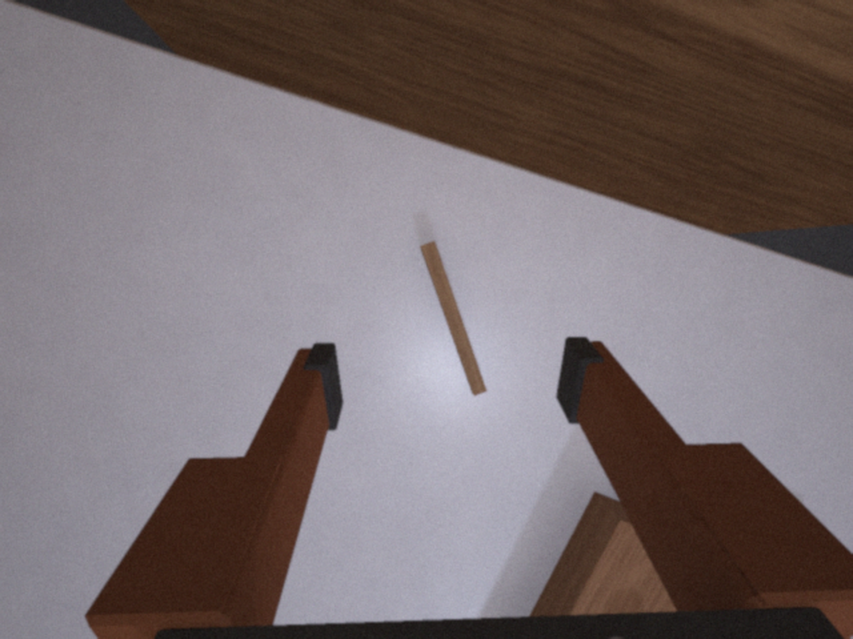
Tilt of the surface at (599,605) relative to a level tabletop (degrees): 0
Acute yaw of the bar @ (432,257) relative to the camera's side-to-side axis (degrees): 70
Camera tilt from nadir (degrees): 10
